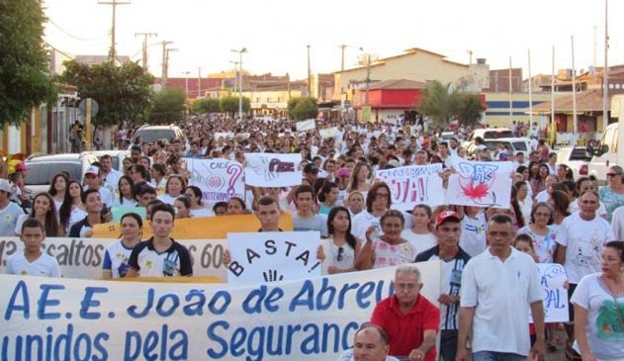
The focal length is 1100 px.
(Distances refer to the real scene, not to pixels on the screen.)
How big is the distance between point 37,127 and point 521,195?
112ft

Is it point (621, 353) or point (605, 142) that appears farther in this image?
point (605, 142)

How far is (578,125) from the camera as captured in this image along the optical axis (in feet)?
220

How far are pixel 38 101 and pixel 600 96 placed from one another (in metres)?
46.9

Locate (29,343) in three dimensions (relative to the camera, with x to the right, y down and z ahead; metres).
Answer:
(-2.01, 1.16, 7.79)

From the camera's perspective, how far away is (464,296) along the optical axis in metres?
7.26

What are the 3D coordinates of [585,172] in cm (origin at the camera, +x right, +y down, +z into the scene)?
(650, -19, 2606)

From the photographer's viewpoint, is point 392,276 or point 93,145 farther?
point 93,145

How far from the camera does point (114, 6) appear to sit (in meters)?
51.8

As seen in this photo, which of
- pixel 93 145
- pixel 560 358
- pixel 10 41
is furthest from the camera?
pixel 93 145

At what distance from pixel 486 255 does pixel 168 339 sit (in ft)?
7.76

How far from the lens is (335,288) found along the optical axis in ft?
26.3

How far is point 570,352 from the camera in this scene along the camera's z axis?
30.5ft

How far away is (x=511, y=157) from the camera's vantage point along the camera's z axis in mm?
22562

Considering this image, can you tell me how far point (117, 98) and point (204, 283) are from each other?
38267 mm

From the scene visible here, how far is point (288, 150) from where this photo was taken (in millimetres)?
26797

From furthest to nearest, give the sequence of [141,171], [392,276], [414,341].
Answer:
[141,171]
[392,276]
[414,341]

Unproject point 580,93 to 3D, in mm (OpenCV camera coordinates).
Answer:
(17381, -5623, 70938)

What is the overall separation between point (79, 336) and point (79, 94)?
40.0m

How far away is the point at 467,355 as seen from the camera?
7.22 metres

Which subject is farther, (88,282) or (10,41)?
(10,41)

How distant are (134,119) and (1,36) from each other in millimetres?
24169

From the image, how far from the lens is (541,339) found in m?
7.18
